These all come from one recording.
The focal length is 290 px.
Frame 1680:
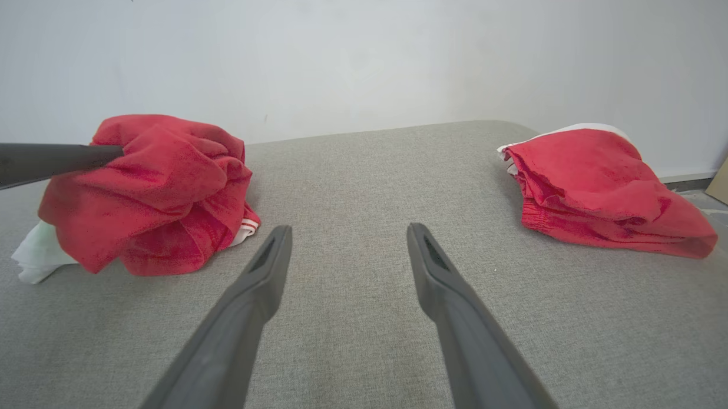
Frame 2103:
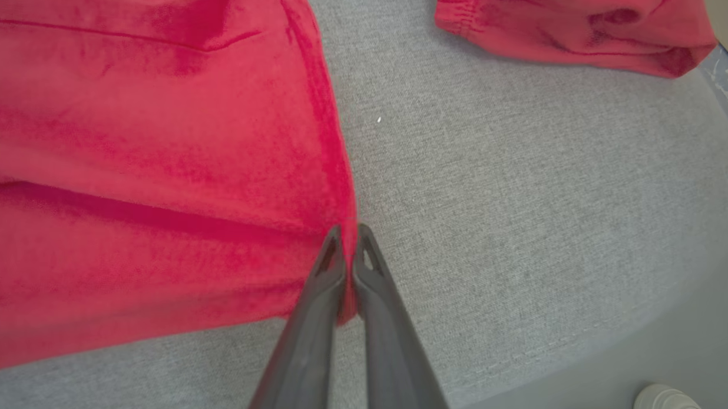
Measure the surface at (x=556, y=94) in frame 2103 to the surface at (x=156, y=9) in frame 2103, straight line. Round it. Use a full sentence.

The vector from the surface at (x=556, y=94) in frame 2103 to the surface at (x=156, y=9) in frame 2103 has a length of 20 centimetres.

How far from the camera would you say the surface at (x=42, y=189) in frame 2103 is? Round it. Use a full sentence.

The surface at (x=42, y=189) in frame 2103 is at a depth of 11 centimetres.

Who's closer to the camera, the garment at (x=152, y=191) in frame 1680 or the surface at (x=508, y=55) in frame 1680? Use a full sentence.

Checking the garment at (x=152, y=191) in frame 1680 against the surface at (x=508, y=55) in frame 1680, the one with less depth is the garment at (x=152, y=191) in frame 1680.

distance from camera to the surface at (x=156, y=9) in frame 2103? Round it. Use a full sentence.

The z-distance from the camera to the surface at (x=156, y=9) in frame 2103 is 13 centimetres.

